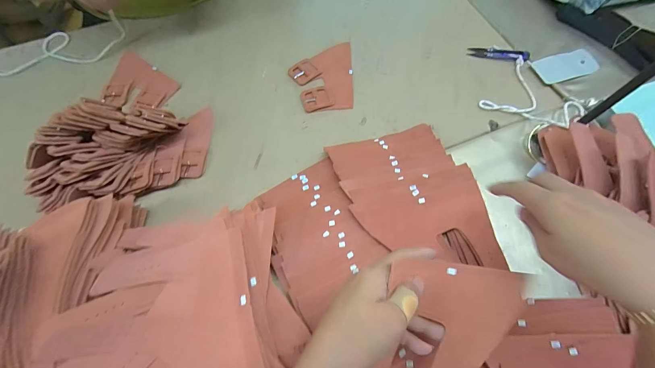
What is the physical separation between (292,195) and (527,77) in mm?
442

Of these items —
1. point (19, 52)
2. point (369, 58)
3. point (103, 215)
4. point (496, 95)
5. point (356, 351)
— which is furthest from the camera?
point (19, 52)

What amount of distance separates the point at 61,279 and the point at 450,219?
0.416m

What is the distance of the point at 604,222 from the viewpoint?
197 mm

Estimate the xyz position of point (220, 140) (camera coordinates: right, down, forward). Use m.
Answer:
(-0.170, -0.069, 0.463)

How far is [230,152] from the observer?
0.453 metres

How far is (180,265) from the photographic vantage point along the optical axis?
302 millimetres

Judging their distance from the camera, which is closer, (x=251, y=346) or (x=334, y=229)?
(x=251, y=346)

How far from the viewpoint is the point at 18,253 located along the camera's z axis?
0.833 feet

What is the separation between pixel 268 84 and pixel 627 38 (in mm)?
608

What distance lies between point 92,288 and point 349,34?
550mm

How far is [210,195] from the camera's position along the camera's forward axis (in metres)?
0.422

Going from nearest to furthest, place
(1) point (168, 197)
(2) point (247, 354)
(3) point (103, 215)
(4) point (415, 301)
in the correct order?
(4) point (415, 301) → (2) point (247, 354) → (3) point (103, 215) → (1) point (168, 197)

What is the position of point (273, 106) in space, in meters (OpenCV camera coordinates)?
(-0.091, -0.132, 0.493)

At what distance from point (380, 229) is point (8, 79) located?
0.711 metres

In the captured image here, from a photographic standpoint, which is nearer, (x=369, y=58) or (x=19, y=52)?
(x=369, y=58)

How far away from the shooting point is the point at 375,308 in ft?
0.717

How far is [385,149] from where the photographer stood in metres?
0.430

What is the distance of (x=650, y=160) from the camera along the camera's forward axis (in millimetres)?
304

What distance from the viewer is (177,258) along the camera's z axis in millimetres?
307

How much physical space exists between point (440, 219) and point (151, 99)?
50.4cm

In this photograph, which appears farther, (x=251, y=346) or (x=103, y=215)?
(x=103, y=215)

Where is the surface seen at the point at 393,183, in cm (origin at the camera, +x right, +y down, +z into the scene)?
(9.0, -0.1, 39.5)
